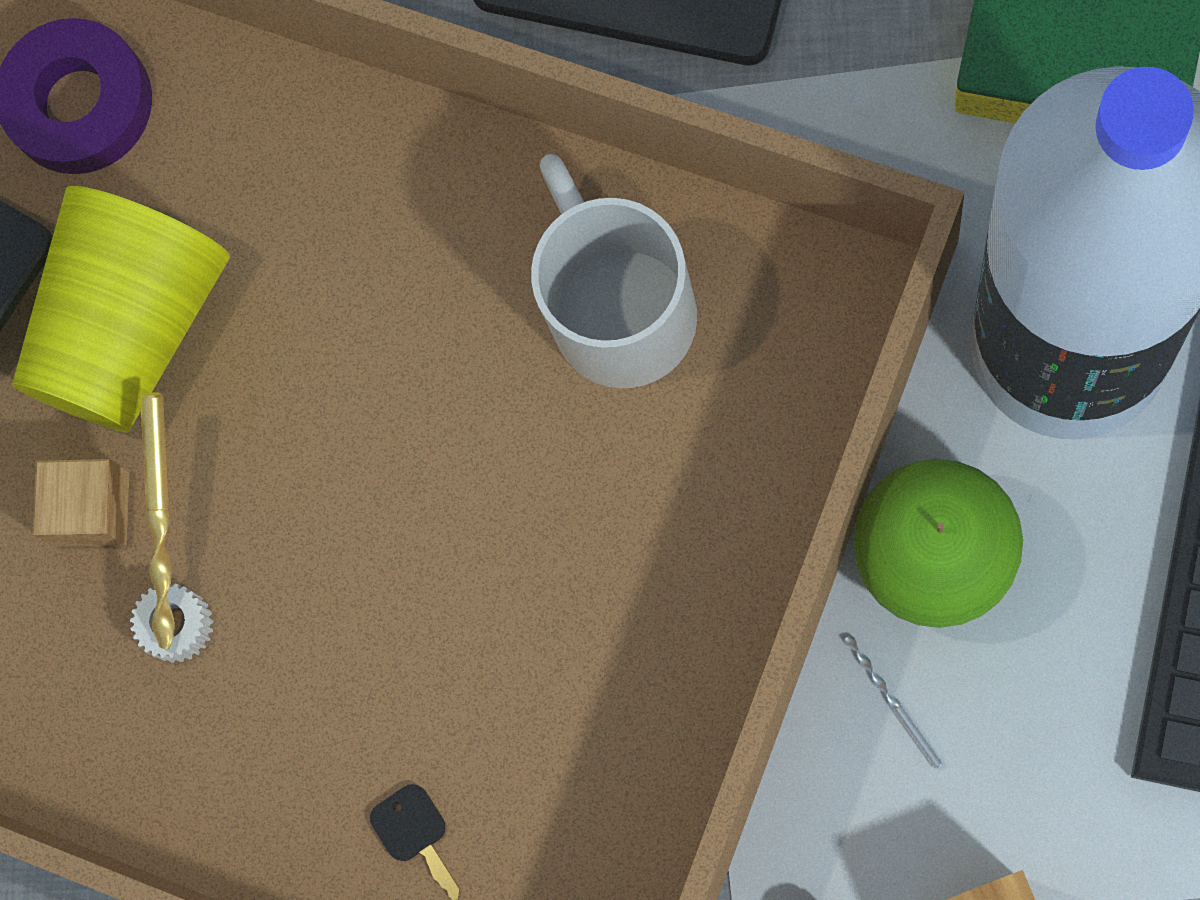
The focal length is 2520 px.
1. How far off is the bottle located at (1091, 252) from whoever took this picture, in mm?
approx. 869 mm
2. What depth would a depth sensor at the camera report for the spot at (229, 534), in mm?
approx. 1139 mm
3. From the camera, how far is the cup located at (112, 306), in mm?
approx. 1092 mm
4. what depth is the key located at (413, 831) at
I need it in mm.
approx. 1100 mm
5. Find the distance between the spot at (702, 336) and the camera. I need it in mm.
approx. 1135 mm
6. The spot at (1021, 788) to the cup located at (112, 306), how far, in mm?
approx. 445 mm
